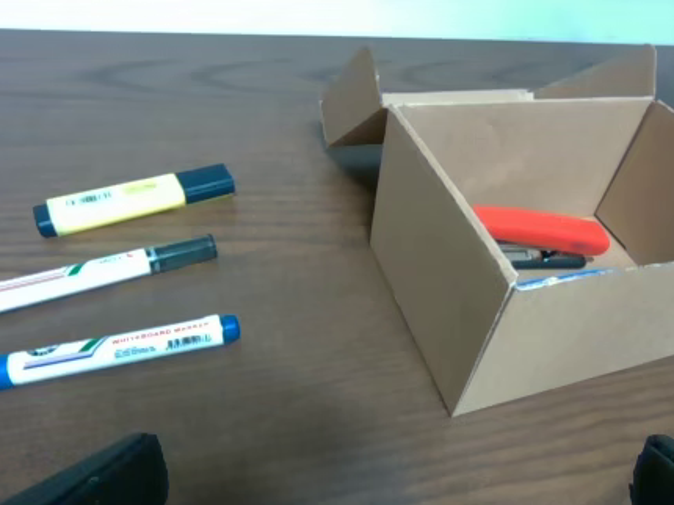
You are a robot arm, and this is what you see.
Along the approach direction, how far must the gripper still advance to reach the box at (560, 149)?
It's 27.0 cm.

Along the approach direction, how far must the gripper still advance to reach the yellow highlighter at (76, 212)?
It's 21.5 cm.

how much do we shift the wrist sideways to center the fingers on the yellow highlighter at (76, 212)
18.9 cm left or so.

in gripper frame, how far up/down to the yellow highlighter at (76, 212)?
Shift 2.2 cm down.

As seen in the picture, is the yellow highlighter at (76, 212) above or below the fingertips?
The yellow highlighter at (76, 212) appears above the fingertips in the picture.

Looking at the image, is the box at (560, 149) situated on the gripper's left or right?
It's right for the box at (560, 149).

